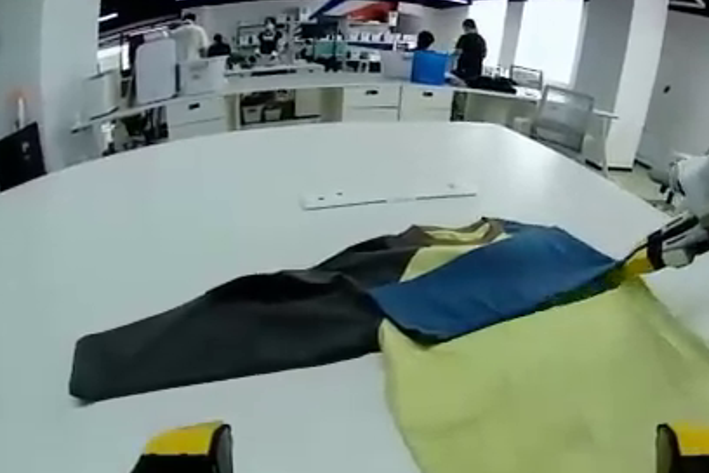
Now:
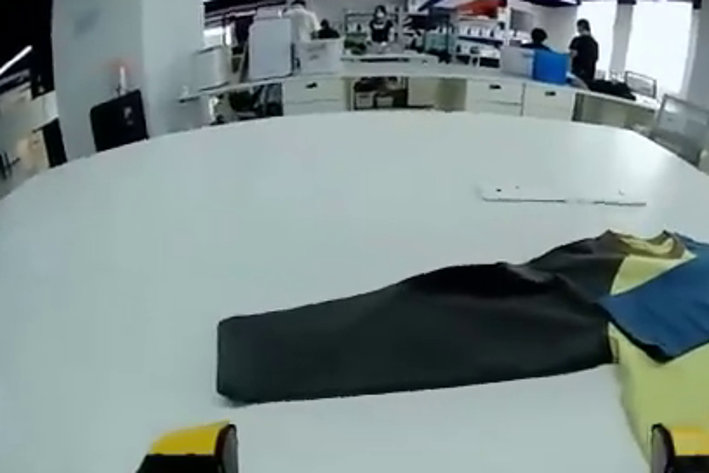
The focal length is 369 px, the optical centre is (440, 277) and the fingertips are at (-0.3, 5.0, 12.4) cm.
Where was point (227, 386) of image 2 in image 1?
[78, 389]
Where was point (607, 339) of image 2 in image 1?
[375, 330]
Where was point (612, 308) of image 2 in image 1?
[382, 299]
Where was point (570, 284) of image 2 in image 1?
[352, 281]
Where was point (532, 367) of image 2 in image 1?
[300, 359]
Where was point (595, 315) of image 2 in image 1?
[371, 308]
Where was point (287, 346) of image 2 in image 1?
[123, 354]
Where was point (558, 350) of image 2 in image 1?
[318, 343]
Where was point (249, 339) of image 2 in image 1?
[97, 351]
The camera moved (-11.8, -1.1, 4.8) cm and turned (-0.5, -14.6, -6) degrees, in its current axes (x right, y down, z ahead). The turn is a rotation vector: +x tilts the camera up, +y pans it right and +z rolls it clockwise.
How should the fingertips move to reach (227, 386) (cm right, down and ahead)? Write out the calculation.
In image 1: (78, 389)
Lens distortion: too large to triangulate
Estimated depth ≈ 22.7 cm
Right of the camera ≈ -15.5 cm
Down from the camera ≈ 7.9 cm
Offset = (right, down, depth) − fingertips = (-15.5, 7.9, 22.7) − (-0.3, 5.0, 12.4) = (-15.2, 2.9, 10.3) cm
Between the fingers? no
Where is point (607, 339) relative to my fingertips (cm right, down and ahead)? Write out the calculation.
In image 1: (375, 330)
Lens distortion: too large to triangulate
Estimated depth ≈ 28.7 cm
Right of the camera ≈ 14.1 cm
Down from the camera ≈ 5.3 cm
Offset = (right, down, depth) − fingertips = (14.1, 5.3, 28.7) − (-0.3, 5.0, 12.4) = (14.4, 0.3, 16.3) cm
Between the fingers? no
